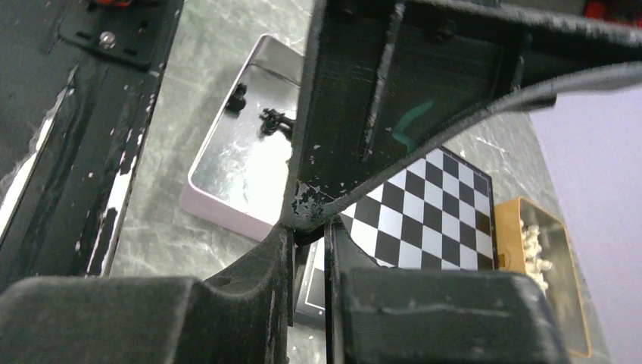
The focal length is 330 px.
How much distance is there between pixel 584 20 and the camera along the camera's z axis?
0.085 meters

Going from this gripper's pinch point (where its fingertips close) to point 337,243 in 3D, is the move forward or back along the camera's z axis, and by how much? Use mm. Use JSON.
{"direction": "back", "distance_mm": 46}

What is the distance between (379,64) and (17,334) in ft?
0.311

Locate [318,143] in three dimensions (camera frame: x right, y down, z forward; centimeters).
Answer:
(-0.3, -1.2, 10.9)

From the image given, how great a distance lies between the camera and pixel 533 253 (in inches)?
18.87

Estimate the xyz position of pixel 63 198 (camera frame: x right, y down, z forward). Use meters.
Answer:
(-0.189, 0.013, 0.233)

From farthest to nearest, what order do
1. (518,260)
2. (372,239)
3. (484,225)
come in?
(484,225) → (518,260) → (372,239)

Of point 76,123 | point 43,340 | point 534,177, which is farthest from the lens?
point 534,177

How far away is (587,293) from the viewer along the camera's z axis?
1.827 ft

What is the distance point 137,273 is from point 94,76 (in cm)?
17.1

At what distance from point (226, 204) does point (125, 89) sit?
0.486 ft

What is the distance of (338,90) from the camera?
0.102 meters

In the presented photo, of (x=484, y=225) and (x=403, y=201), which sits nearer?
(x=403, y=201)

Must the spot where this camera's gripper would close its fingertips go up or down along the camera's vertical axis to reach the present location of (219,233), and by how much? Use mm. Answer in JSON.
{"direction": "down", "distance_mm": 27}

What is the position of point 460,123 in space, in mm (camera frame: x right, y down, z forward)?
(41, -17, 99)

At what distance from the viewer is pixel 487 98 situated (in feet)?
0.328

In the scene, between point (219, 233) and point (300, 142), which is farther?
point (219, 233)

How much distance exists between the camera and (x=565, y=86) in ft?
0.294

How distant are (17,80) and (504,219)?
0.547 metres

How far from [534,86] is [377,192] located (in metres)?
0.283

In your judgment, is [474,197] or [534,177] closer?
[474,197]

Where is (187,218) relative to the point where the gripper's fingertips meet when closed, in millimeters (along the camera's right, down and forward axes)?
(-110, 13, 123)

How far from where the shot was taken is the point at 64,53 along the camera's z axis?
0.267 metres

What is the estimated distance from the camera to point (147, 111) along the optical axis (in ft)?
0.946

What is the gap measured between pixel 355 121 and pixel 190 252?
8.36 inches

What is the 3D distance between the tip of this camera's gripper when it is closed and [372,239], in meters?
0.204

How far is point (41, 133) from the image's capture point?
0.238 meters
